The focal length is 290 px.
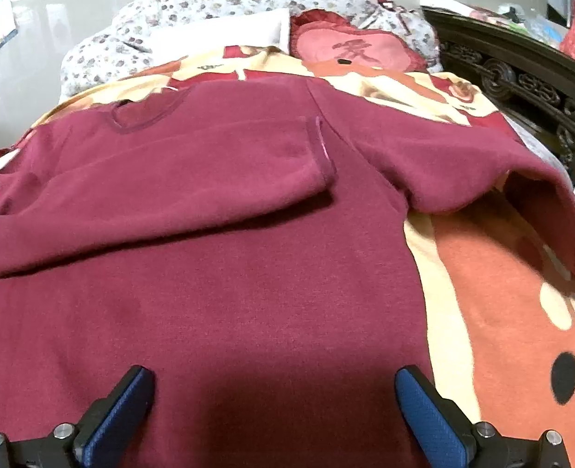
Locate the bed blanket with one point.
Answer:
(521, 321)

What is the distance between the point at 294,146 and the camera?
0.18m

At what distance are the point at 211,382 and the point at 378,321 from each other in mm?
71

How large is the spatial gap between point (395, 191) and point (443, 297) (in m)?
0.07

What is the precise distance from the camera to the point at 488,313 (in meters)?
0.13

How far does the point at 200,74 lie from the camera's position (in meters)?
0.42

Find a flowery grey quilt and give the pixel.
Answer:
(221, 1)

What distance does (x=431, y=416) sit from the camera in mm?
68

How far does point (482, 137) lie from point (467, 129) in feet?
0.08

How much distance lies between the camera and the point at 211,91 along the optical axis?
0.23m

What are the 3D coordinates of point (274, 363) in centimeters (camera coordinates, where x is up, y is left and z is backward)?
(-4.8, 0.4, -9.9)

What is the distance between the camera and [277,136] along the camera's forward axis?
0.616 ft

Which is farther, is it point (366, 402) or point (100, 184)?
point (100, 184)

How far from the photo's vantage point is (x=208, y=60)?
18.14 inches

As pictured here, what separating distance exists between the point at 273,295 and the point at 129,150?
175mm

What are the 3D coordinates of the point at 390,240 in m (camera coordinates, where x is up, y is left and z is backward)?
(-0.002, -0.052, -0.139)

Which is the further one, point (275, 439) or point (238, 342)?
point (238, 342)

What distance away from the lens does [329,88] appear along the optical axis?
0.24m

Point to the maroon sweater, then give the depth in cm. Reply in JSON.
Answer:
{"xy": [231, 283], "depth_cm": 12.4}

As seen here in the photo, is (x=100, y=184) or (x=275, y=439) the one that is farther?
(x=100, y=184)

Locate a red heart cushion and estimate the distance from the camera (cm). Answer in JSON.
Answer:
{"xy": [351, 47], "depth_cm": 67.9}
